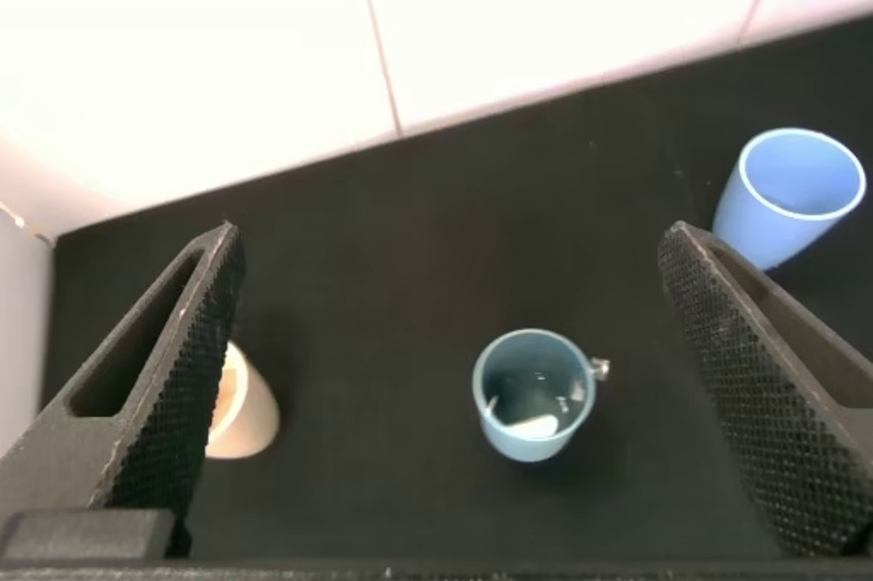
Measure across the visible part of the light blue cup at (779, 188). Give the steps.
Real span ~ 7.7 cm
Opposite edges: (742, 152), (823, 232)
Span in pixels = sqrt((823 - 742)**2 + (232 - 152)**2) = 114 px
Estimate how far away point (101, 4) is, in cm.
43.6
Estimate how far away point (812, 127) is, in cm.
52.1
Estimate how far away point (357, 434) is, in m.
0.446
